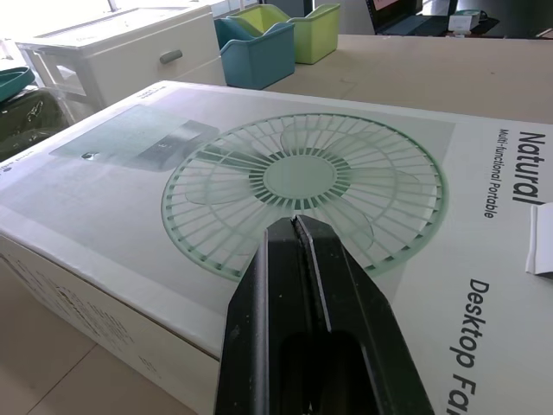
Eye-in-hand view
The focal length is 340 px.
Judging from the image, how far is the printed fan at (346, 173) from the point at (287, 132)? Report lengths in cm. 4.4
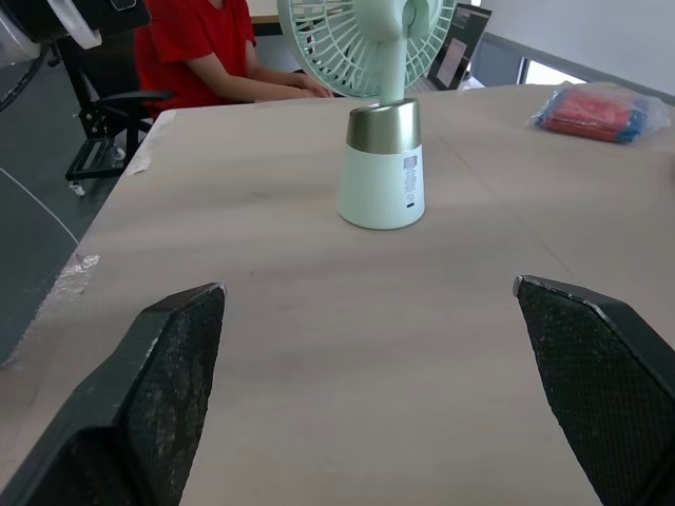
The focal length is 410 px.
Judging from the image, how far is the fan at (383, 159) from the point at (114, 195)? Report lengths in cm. 28.4
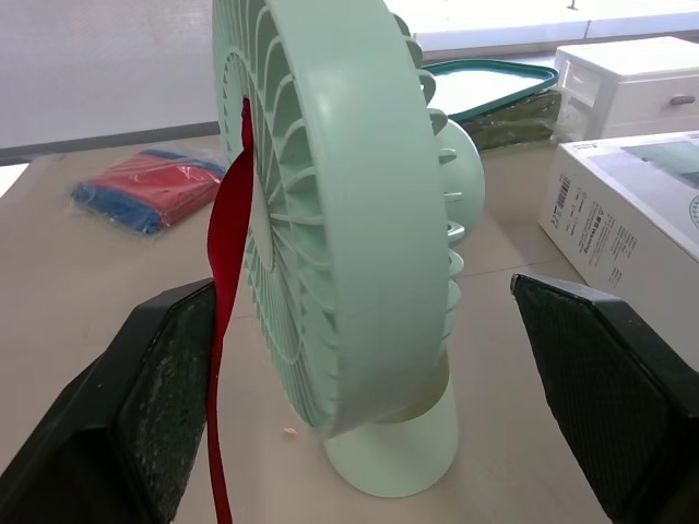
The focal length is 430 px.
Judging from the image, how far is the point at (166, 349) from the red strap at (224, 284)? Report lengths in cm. 3.2
